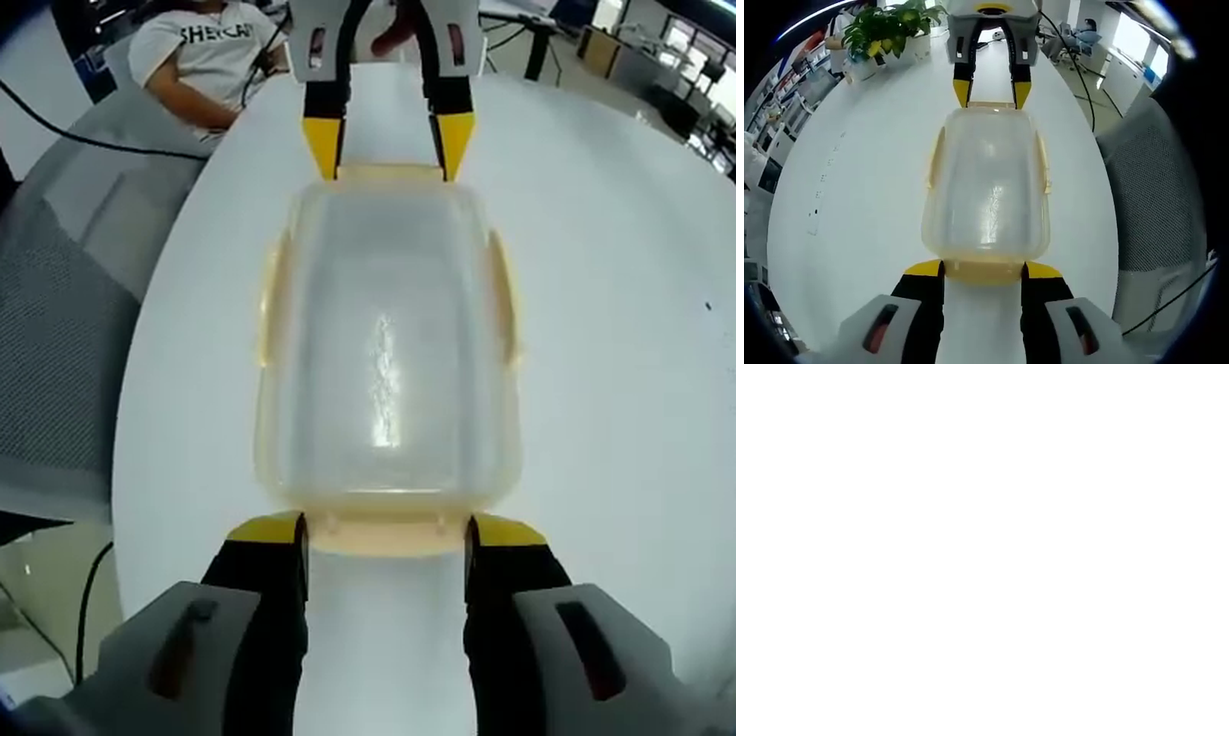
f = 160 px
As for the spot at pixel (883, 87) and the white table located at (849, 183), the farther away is the spot at pixel (883, 87).
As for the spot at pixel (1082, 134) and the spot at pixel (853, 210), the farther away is the spot at pixel (1082, 134).
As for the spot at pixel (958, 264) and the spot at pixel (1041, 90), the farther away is the spot at pixel (1041, 90).
